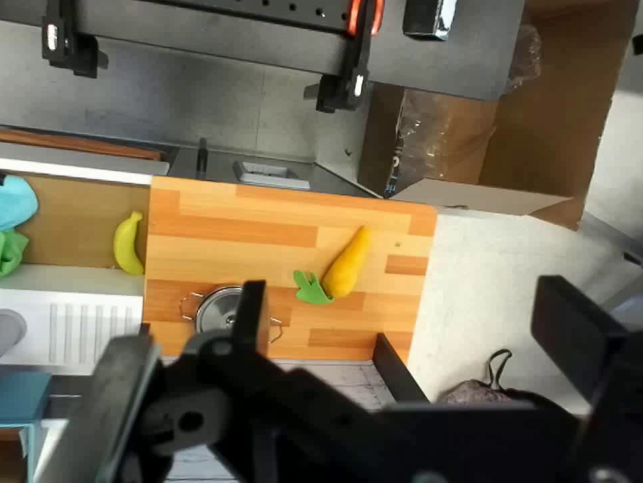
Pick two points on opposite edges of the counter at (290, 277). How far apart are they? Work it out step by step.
True span ~ 38.5 cm
Endpoints: (145, 264), (422, 290)
Span in the image = sqrt((422 - 145)**2 + (290 - 264)**2) = 278 px
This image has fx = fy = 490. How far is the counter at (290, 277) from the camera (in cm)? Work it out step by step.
Distance from the camera = focal length * true span / span in the image = 490 * 38.5 / 278 = 67.9 cm
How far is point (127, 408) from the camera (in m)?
0.093
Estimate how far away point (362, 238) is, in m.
0.665
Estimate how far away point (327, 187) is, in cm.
81.9
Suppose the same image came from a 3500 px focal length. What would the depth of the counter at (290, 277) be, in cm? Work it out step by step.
Distance from the camera = focal length * true span / span in the image = 3500 * 38.5 / 278 = 484.7 cm
